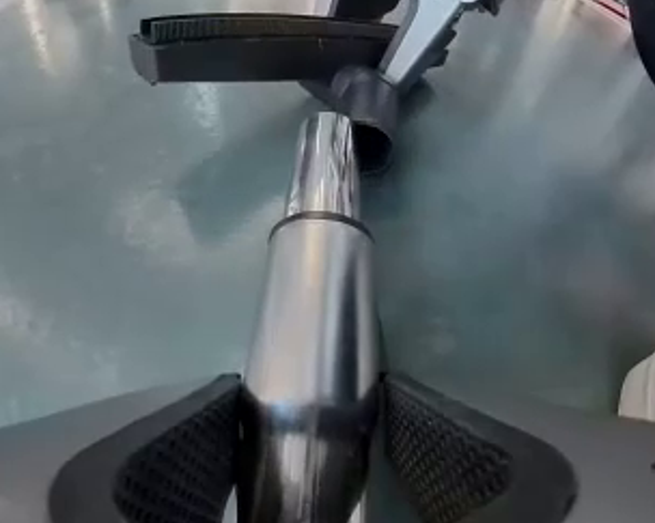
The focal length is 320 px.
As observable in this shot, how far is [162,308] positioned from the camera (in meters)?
0.12

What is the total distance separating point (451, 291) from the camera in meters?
0.14

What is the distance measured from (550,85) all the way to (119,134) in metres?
0.41

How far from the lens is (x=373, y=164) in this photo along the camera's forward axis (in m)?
0.17

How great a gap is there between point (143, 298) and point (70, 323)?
31 mm

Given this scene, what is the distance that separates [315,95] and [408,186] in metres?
0.10

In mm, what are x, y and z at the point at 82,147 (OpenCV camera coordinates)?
(-144, -64, 155)

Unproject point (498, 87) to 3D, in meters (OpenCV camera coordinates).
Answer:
(0.162, -0.158, 0.259)

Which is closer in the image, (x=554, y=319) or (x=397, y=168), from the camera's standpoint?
(x=554, y=319)

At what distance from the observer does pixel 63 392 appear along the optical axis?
0.09 m

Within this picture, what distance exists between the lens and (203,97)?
0.19 meters

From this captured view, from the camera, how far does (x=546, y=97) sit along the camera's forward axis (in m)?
0.27

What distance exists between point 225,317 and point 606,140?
1.121 ft

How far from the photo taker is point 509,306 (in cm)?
13.6

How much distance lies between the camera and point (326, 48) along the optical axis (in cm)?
17.8

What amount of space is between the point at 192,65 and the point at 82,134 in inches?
3.48

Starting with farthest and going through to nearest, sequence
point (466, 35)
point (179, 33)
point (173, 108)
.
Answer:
point (466, 35)
point (173, 108)
point (179, 33)

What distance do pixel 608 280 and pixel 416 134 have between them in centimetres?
14.3

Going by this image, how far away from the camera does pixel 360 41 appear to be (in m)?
0.19

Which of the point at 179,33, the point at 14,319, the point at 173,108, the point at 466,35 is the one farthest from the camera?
the point at 466,35

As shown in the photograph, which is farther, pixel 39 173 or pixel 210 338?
pixel 39 173

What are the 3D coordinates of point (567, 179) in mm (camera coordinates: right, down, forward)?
(167, -52, 193)

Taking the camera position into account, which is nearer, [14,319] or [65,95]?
[14,319]
